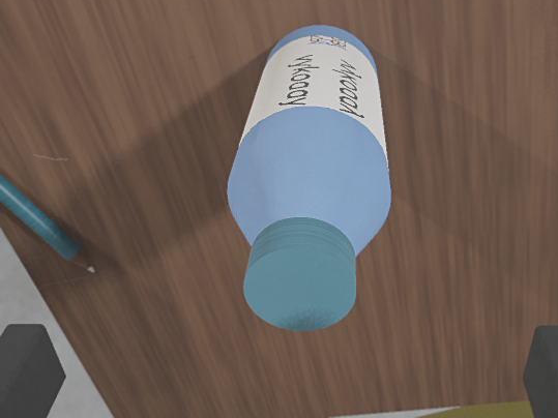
[request] Camera view: the pen left or right of the gripper?
[reply] left
[request] Quick check: the bottle or the point at [164, 48], which is closer to the claw?
[reply] bottle
[request] How deep is the pen relative to the fingertips, in the gripper's pointing direction? Use mm.
[reply] 169
